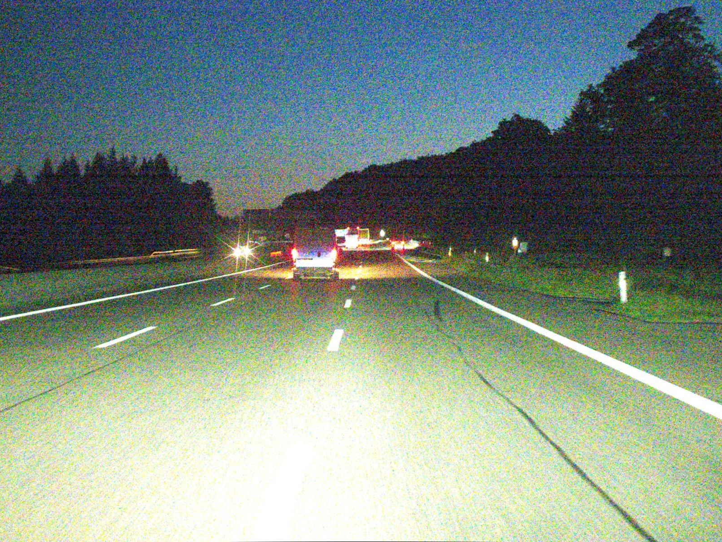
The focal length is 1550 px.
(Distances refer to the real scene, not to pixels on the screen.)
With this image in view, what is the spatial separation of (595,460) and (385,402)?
176 inches

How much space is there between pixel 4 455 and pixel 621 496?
4.60 metres

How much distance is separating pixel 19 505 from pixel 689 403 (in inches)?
340

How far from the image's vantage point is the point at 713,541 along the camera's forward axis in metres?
8.39

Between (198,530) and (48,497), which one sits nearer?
(198,530)

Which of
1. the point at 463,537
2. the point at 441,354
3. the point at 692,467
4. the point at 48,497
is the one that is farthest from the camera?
the point at 441,354

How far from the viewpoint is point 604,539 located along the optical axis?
333 inches

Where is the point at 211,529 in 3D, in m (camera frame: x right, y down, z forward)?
(-0.83, 1.43, 8.61)

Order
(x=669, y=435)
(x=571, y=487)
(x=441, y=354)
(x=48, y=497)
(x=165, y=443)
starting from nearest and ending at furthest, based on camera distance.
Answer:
(x=48, y=497)
(x=571, y=487)
(x=165, y=443)
(x=669, y=435)
(x=441, y=354)

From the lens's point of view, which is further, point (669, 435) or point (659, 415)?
point (659, 415)

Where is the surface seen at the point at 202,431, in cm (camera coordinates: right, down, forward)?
(-136, 136, 1326)

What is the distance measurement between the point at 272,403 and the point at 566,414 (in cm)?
297

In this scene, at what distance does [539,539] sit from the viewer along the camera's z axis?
27.6ft

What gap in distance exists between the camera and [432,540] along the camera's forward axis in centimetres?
838

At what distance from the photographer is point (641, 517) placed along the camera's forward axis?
9.12m

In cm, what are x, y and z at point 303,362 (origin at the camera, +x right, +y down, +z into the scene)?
(-80, 125, 2128)

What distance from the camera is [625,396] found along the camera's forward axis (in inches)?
657

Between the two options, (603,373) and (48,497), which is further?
(603,373)

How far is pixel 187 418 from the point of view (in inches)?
561

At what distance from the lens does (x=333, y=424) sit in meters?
14.0

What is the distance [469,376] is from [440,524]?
10.4m

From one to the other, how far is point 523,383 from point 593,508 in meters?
8.76

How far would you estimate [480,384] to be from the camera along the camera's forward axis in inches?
713
